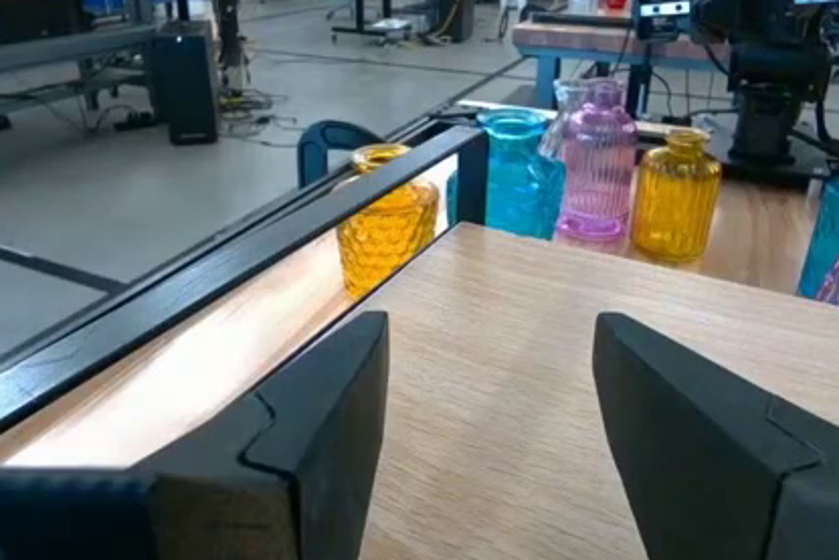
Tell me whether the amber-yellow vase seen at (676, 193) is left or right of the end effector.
To reach the amber-yellow vase seen at (676, 193), the hand has to go right.
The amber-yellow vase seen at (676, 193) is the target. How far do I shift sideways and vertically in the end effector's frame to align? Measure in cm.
To center the amber-yellow vase seen at (676, 193) on the tool axis, the gripper moves 17.0 centimeters right and 9.2 centimeters down.
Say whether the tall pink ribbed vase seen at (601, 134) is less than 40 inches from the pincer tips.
yes
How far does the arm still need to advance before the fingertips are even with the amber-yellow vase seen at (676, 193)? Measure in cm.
The axial distance from the jaws to the amber-yellow vase seen at (676, 193) is 38.8 centimeters.
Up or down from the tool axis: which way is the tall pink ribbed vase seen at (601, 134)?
For pointing at the tall pink ribbed vase seen at (601, 134), the required vertical shift in the end effector's frame is down.
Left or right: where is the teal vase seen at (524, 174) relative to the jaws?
Measured against the claw, the teal vase seen at (524, 174) lies right.
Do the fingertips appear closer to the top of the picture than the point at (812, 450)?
Yes.
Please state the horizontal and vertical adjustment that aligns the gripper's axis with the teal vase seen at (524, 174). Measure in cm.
To center the teal vase seen at (524, 174) on the tool axis, the gripper moves 4.2 centimeters right and 5.5 centimeters down.
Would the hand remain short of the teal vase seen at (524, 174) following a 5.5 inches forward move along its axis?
yes
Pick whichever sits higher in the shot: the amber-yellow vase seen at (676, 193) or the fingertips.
The amber-yellow vase seen at (676, 193) is higher in the shot.
